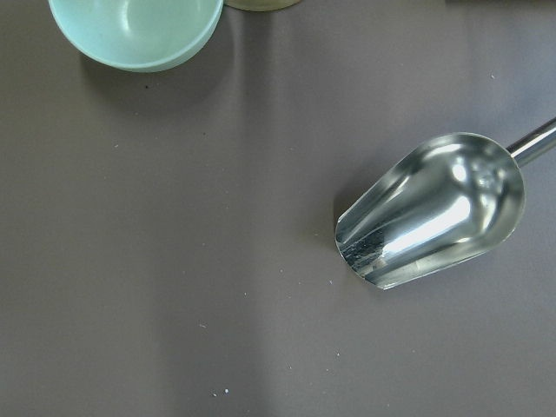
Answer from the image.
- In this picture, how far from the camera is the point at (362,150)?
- The depth is 34.9 centimeters.
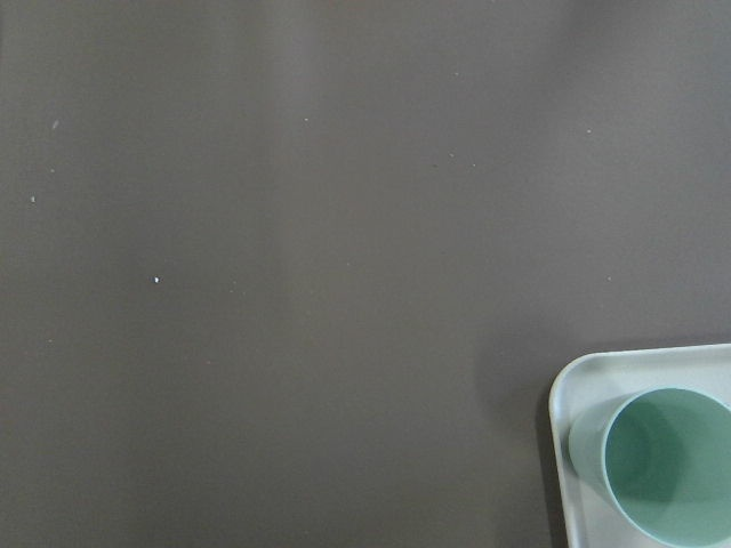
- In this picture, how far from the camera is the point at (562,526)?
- The depth is 33.0 centimeters.
